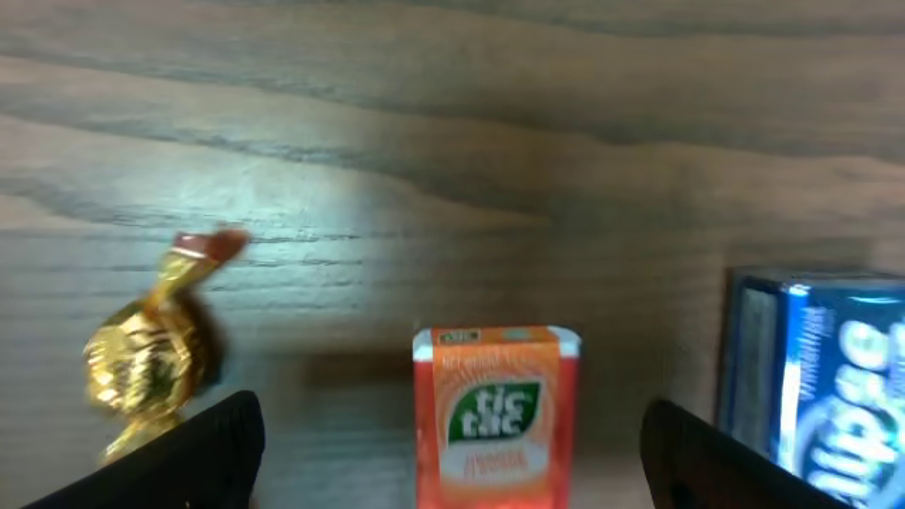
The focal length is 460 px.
To crop the blue pack at (812, 373) out of this picture while leaving the binned orange pack at (495, 373) in, which edge, left or right, should the crop come from?
right
A person facing the same way as the camera: which side of the binned orange pack at (495, 373) is the blue pack at (812, 373) on for them, right or left?
right
